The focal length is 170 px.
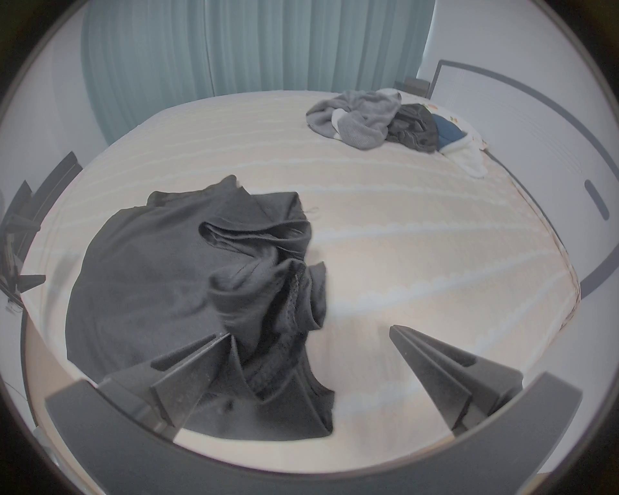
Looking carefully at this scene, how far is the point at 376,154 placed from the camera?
29.0cm

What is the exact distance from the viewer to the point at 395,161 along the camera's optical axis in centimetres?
28.3

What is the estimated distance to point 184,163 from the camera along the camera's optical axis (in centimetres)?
24.8

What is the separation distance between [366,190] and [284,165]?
0.129 m

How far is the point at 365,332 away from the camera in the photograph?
0.121 metres

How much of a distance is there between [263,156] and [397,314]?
0.951ft

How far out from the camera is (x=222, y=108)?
505mm

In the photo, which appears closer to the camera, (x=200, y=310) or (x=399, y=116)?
(x=200, y=310)

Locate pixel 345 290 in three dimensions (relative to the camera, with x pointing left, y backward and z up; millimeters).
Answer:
(-31, -140, -36)

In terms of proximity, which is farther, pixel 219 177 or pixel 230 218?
pixel 219 177

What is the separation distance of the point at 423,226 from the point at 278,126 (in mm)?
379

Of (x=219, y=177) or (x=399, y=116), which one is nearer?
(x=219, y=177)

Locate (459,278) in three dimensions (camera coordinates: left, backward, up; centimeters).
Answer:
(-17.2, -15.0, -3.4)

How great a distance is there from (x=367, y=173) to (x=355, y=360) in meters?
0.251

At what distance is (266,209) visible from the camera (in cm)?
16.6

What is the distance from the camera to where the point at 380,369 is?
104 millimetres

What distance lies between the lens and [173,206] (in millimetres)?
164

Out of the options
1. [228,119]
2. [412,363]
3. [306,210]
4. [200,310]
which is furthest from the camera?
[228,119]

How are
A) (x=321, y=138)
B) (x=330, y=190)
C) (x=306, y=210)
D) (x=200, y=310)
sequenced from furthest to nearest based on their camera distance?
1. (x=321, y=138)
2. (x=330, y=190)
3. (x=306, y=210)
4. (x=200, y=310)

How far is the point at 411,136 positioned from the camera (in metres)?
0.318

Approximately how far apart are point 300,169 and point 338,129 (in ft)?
0.538

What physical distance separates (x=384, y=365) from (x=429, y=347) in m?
0.066

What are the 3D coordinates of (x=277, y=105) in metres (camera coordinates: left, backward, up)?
(0.120, -0.502, 0.535)
